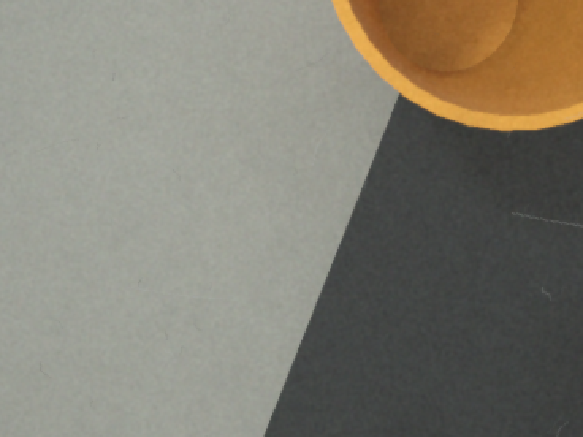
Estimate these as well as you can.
[request] Distance from the cup @ (520, 18) to point (485, 62)? Use m. Digits only.
[reply] 0.019
[request] Depth comparison between point (485, 62) and point (211, 404): which is farther?
[reply] point (211, 404)
[request] Please tell me the depth of the cup @ (520, 18) as seen from the camera. Use m. Digits only.
[reply] 0.213
[request] I'm checking: point (254, 361) further than 0.1 meters from the camera?
[reply] Yes
[request] Find the depth of point (99, 38). Use m. Digits only.
[reply] 0.243
